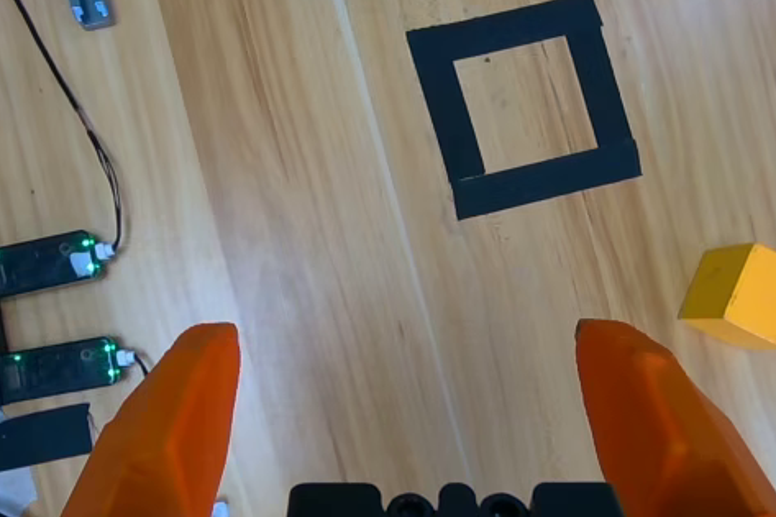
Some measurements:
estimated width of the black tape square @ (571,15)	100 millimetres.
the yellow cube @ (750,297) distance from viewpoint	300 millimetres.
